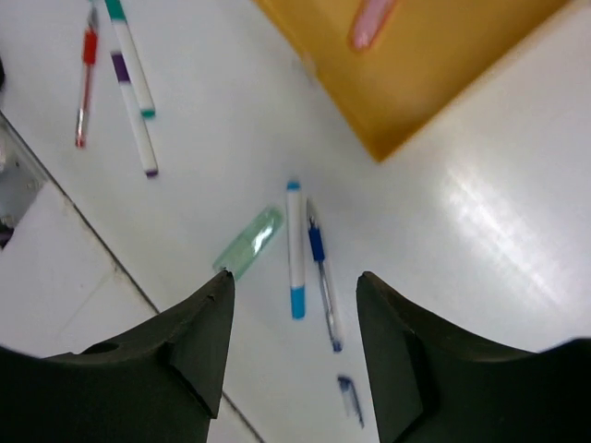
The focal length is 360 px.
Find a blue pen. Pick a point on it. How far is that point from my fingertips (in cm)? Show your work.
Where the fingertips would meet: at (295, 278), depth ≈ 14.9 cm
Blue pen: at (315, 234), depth ≈ 31.1 cm
Forward = object depth - fingertip depth = 31.1 - 14.9 = 16.2 cm
Right of the fingertips ≈ 1.4 cm
Down from the fingertips ≈ -1.4 cm
Straight-line distance = √(forward² + right² + down²) = √(16.2² + 1.4² + (-1.4)²) = 16.3 cm
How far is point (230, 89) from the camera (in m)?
0.320
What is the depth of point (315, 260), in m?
0.314
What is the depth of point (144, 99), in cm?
34.4
